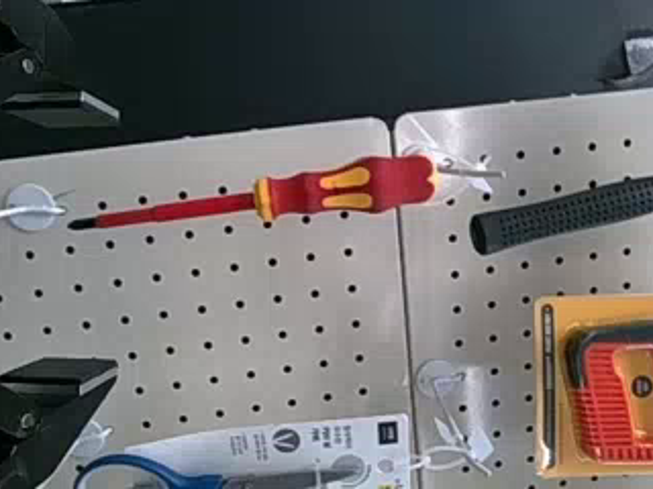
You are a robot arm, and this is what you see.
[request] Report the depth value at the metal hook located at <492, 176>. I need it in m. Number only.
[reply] 0.241
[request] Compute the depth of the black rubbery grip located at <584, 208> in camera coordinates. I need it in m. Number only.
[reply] 0.266
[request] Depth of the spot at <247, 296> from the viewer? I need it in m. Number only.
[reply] 0.336
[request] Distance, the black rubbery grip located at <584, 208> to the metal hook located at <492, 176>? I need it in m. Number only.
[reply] 0.071
